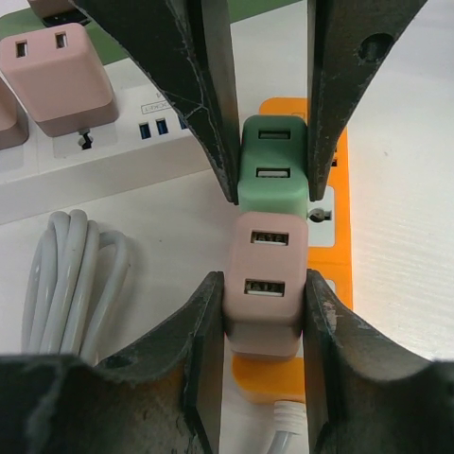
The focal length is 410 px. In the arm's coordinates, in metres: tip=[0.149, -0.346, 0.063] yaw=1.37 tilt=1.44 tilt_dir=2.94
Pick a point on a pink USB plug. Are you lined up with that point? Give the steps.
Pink USB plug: at (265, 280)
Going straight down, the gripper lands at: (266, 279)
Gap right in the picture ≈ 0.001 m
Gap up in the picture ≈ -0.011 m
Picture right, in the arm's axes = (cos(yaw), sin(yaw)) = (cos(1.37), sin(1.37)) = (0.199, 0.980)
Picture up, in the arm's axes = (-sin(yaw), cos(yaw)) = (-0.980, 0.199)
Move = gap right * picture right + gap up * picture up = 0.001 * (0.199, 0.980) + (-0.011) * (-0.980, 0.199) = (0.011, -0.001) m
Goal = tip + move = (0.149, -0.346) + (0.011, -0.001) = (0.160, -0.347) m
Length of the move = sqrt(0.011^2 + (-0.001)^2) = 0.011 m
Lined up (within 0.02 m)? 0.011 < 0.02, so yes
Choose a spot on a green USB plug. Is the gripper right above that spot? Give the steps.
Green USB plug: at (273, 166)
Going straight down, the gripper lands at: (266, 279)
Gap right in the picture ≈ 0.004 m
Gap up in the picture ≈ 0.034 m
Picture right, in the arm's axes = (cos(yaw), sin(yaw)) = (cos(1.37), sin(1.37)) = (0.199, 0.980)
Picture up, in the arm's axes = (-sin(yaw), cos(yaw)) = (-0.980, 0.199)
Move = gap right * picture right + gap up * picture up = 0.004 * (0.199, 0.980) + 0.034 * (-0.980, 0.199) = (-0.033, 0.011) m
Goal = tip + move = (0.149, -0.346) + (-0.033, 0.011) = (0.116, -0.335) m
Length of the move = sqrt((-0.033)^2 + 0.011^2) = 0.035 m
Lined up (within 0.02 m)? 0.035 >= 0.02, so no
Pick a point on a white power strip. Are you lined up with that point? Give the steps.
White power strip: at (68, 156)
Going straight down, the gripper lands at: (266, 279)
Gap right in the picture ≈ -0.105 m
Gap up in the picture ≈ 0.083 m
Picture right, in the arm's axes = (cos(yaw), sin(yaw)) = (cos(1.37), sin(1.37)) = (0.199, 0.980)
Picture up, in the arm's axes = (-sin(yaw), cos(yaw)) = (-0.980, 0.199)
Move = gap right * picture right + gap up * picture up = -0.105 * (0.199, 0.980) + 0.083 * (-0.980, 0.199) = (-0.102, -0.086) m
Goal = tip + move = (0.149, -0.346) + (-0.102, -0.086) = (0.047, -0.432) m
Length of the move = sqrt((-0.102)^2 + (-0.086)^2) = 0.133 m
Lined up (within 0.02 m)? 0.133 >= 0.02, so no
